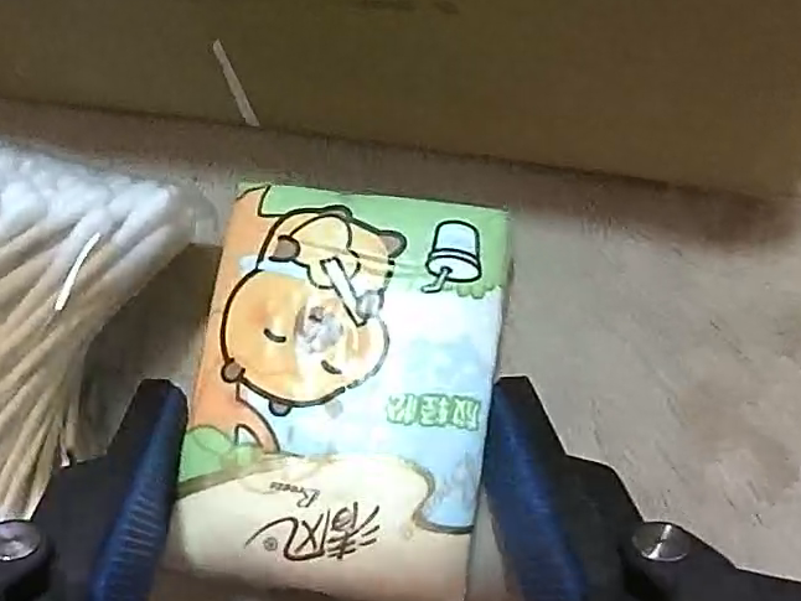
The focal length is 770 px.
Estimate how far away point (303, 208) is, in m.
0.121
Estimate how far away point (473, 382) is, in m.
0.108
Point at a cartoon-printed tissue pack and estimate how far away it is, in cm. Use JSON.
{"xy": [355, 321], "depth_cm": 11.2}
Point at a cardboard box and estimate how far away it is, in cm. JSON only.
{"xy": [479, 13], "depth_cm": 11.0}
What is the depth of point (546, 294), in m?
0.138
